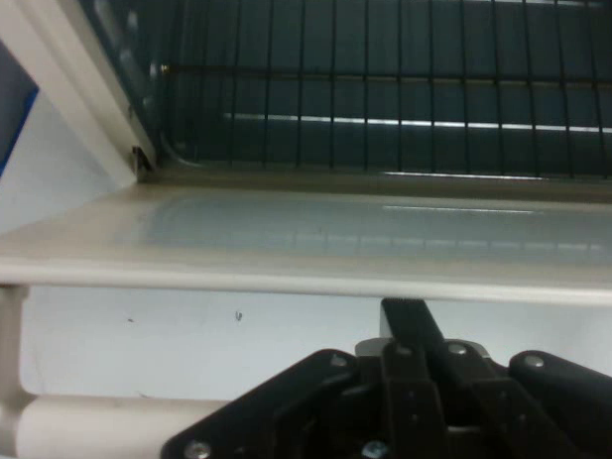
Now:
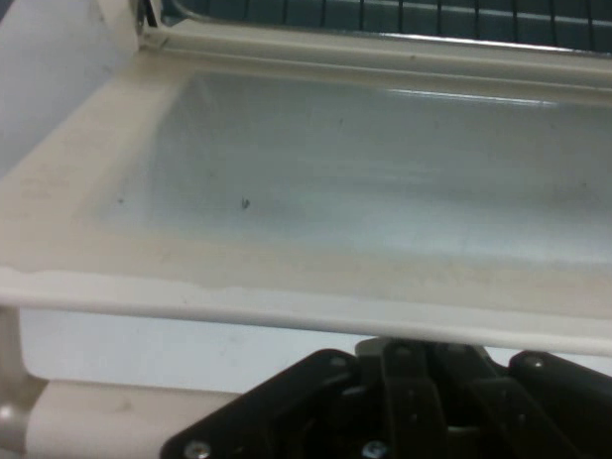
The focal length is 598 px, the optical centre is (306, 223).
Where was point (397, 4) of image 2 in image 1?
[364, 124]
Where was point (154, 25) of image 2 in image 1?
[150, 169]
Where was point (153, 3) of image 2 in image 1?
[149, 158]
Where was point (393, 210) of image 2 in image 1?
[367, 316]
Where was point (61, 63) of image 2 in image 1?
[70, 191]
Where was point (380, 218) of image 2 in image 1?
[356, 324]
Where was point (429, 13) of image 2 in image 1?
[393, 131]
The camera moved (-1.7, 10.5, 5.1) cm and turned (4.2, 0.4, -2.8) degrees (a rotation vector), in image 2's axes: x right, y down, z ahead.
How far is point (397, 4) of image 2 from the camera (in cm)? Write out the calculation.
In image 1: (364, 124)
Lens distortion: small
With the camera's turn undone = (364, 124) rotated by (-4.2, -0.4, 2.8) degrees = (363, 171)
Shift in y = 171 − 4 = 167 px
Pixels from centre = 171 − 223 = -52 px
Depth = (focal length × move down − pixels from centre × move ahead) ÷ shift = (598 × 10.5 − (-52) × 5.1) ÷ 167 = (6279 − (-265.2)) ÷ 167 = 6544.2 ÷ 167 = 39.2 cm
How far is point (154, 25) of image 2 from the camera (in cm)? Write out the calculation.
In image 1: (150, 169)
Lens distortion: small
With the camera's turn undone = (150, 169) rotated by (-4.2, -0.4, 2.8) degrees = (148, 205)
Shift in y = 205 − 25 = 180 px
Pixels from centre = 205 − 223 = -18 px
Depth = (focal length × move down − pixels from centre × move ahead) ÷ shift = (598 × 10.5 − (-18) × 5.1) ÷ 180 = (6279 − (-91.8)) ÷ 180 = 6370.8 ÷ 180 = 35.4 cm
